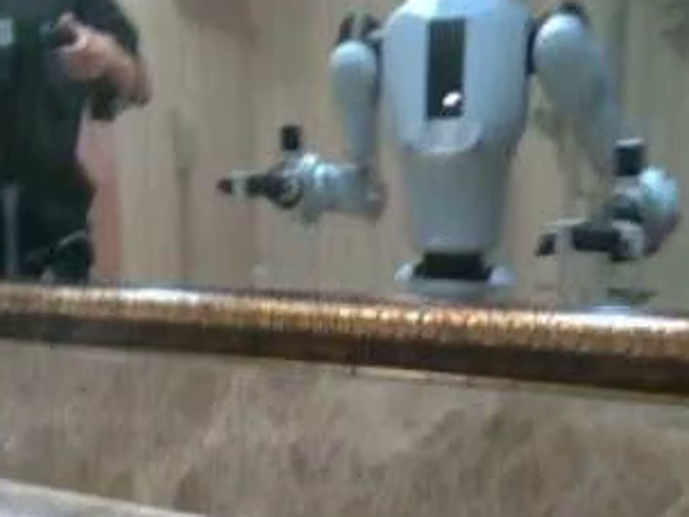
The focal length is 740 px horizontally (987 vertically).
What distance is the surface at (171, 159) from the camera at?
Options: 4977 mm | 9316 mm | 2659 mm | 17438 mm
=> 2659 mm
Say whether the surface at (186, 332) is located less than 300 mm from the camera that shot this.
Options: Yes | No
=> No
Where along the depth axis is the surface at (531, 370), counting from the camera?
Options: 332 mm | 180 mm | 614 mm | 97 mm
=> 614 mm
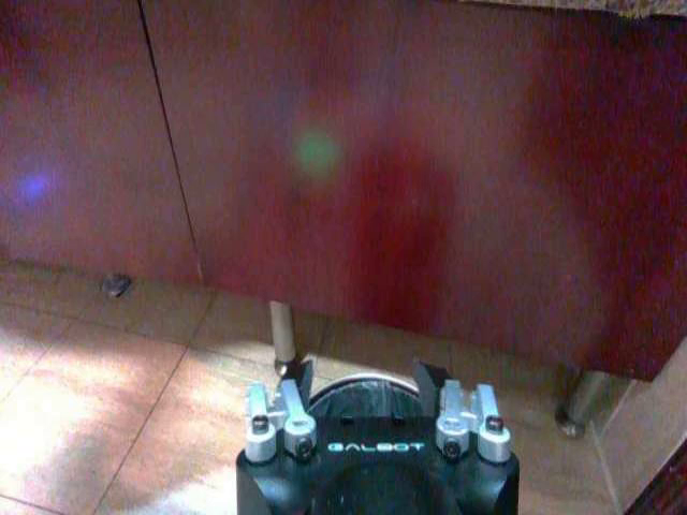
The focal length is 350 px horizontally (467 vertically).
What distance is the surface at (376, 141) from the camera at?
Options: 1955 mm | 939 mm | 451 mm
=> 451 mm
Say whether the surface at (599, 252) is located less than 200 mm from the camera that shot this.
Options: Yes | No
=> No
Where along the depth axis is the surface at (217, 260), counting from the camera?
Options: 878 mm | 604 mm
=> 604 mm
